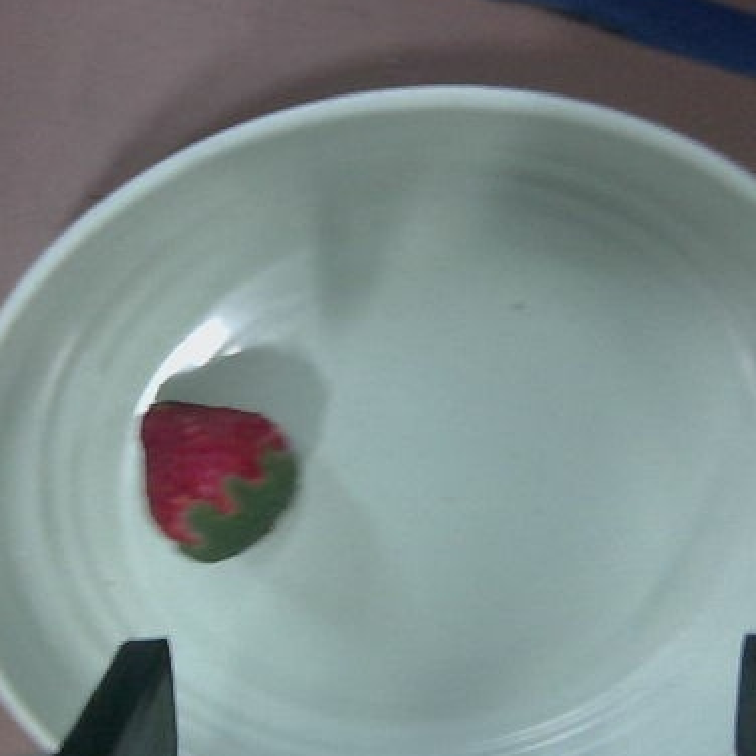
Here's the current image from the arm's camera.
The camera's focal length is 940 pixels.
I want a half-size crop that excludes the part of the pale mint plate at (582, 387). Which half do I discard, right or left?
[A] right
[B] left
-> [A] right
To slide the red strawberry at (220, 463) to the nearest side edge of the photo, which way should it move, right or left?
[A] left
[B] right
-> [A] left
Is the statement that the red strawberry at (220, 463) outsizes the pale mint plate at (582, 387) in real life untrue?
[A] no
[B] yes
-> [B] yes
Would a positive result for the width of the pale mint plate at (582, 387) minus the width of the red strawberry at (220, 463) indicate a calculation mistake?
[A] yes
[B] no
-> [B] no
